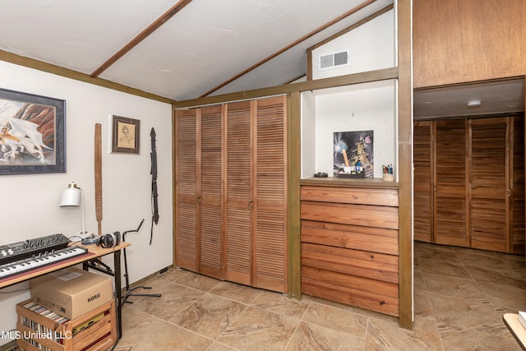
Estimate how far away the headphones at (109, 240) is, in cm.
203.1
